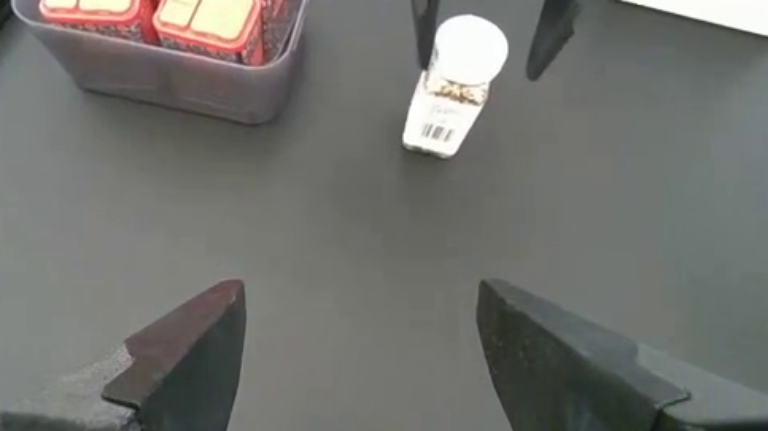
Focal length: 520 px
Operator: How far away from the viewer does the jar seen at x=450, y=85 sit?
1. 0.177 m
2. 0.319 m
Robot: 2.
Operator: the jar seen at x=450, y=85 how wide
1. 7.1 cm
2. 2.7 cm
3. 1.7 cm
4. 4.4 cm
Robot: 4.
